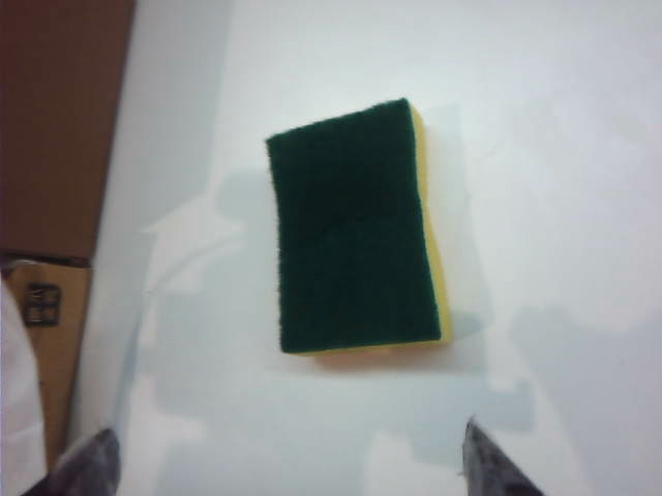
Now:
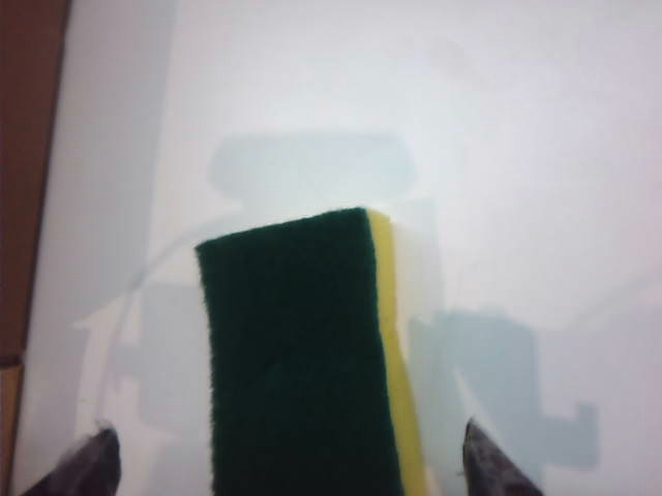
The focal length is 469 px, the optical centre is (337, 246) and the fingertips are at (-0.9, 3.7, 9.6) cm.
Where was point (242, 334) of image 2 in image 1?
[304, 205]
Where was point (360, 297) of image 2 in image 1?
[403, 167]
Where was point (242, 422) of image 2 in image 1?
[304, 272]
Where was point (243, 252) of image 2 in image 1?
[306, 141]
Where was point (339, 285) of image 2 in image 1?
[386, 160]
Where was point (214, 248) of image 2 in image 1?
[282, 140]
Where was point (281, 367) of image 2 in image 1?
[336, 229]
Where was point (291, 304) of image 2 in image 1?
[345, 179]
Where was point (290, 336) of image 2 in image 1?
[344, 204]
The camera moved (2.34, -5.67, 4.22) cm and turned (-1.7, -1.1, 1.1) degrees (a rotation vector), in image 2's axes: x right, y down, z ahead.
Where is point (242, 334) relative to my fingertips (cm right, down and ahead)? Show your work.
Match in image 1: (304, 205)
Lens distortion: small
Corrected for the turn = (304, 205) rotated by (1.7, 1.1, -1.1) degrees = (312, 192)
Parallax in y = 192 - 334 = -142 px
Pixels from centre = 192 - 246 = -54 px
Depth = (focal length · move down - pixels from centre · move ahead) / parallax = (469 · (-5.67) - (-54) · 4.22) / (-142) = (-2659.23 - (-227.88)) / (-142) = -2431.35 / (-142) = 17.1 cm
Right of the camera = (x - centre x) · depth / focal length = (242 - 337) · 17.1 / 469 = -3.5 cm
Down from the camera = (y - centre y) · depth / focal length = (334 - 246) · 17.1 / 469 = 3.2 cm
Offset = (right, down, depth) - fingertips = (-3.5, 3.2, 17.1) - (-0.9, 3.7, 9.6) = (-2.6, -0.5, 7.5) cm
Between the fingers? no
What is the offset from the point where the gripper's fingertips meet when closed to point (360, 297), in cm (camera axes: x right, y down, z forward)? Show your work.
Match in image 1: (403, 167)
Lens distortion: small
Corrected for the turn = (403, 167) rotated by (1.7, 1.1, -1.1) degrees = (411, 151)
Parallax in y = 151 - 297 = -146 px
Pixels from centre = 151 - 246 = -95 px
Depth = (focal length · move down - pixels from centre · move ahead) / parallax = (469 · (-5.67) - (-95) · 4.22) / (-146) = (-2659.23 - (-400.9)) / (-146) = -2258.33 / (-146) = 15.5 cm
Right of the camera = (x - centre x) · depth / focal length = (360 - 337) · 15.5 / 469 = 0.8 cm
Down from the camera = (y - centre y) · depth / focal length = (297 - 246) · 15.5 / 469 = 1.7 cm
Offset = (right, down, depth) - fingertips = (0.8, 1.7, 15.5) - (-0.9, 3.7, 9.6) = (1.7, -2.0, 5.9) cm
Between the fingers? no
